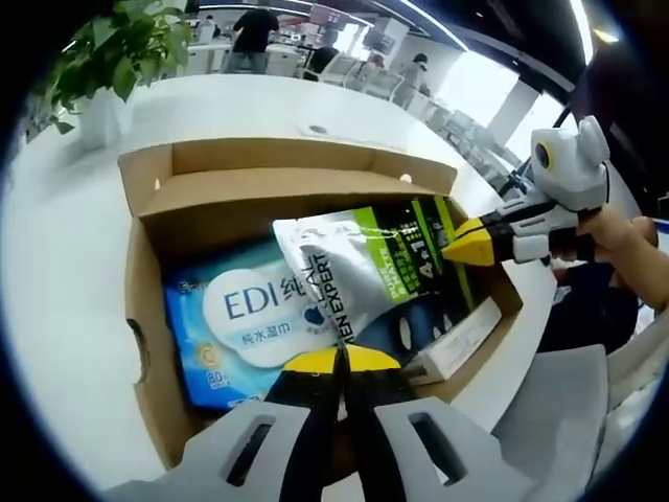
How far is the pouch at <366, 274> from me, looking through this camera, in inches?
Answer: 5.8 in
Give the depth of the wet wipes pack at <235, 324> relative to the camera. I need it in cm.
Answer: 12.6 cm
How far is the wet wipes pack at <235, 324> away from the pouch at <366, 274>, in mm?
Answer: 94 mm
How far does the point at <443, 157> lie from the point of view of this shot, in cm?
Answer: 65.3 cm
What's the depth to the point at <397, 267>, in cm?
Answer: 16.3 cm
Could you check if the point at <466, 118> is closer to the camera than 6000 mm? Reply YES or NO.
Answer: YES
